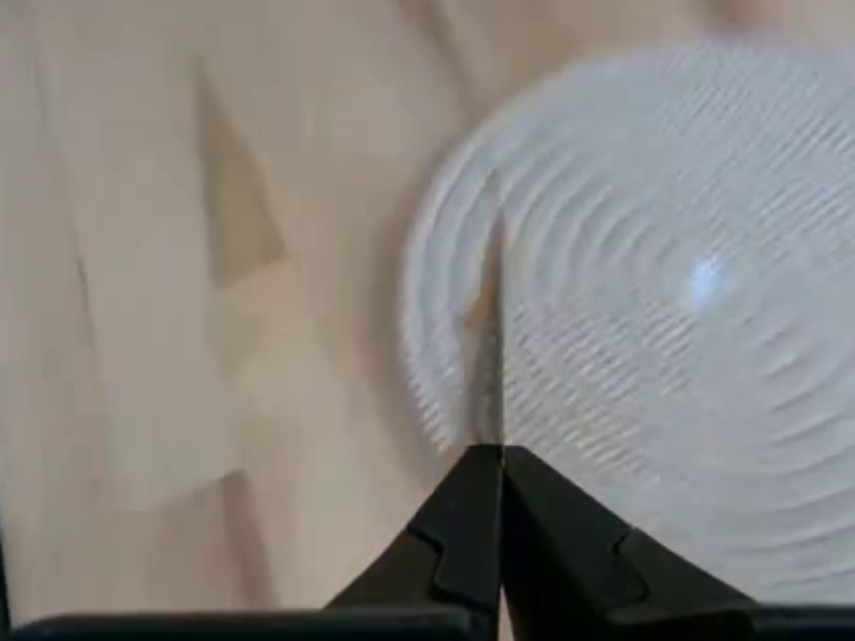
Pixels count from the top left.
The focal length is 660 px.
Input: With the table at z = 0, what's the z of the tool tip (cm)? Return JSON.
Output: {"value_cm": 9.5}
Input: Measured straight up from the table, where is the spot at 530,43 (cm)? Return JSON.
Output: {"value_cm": 0.0}
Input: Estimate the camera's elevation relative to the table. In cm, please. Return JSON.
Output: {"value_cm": 20.4}
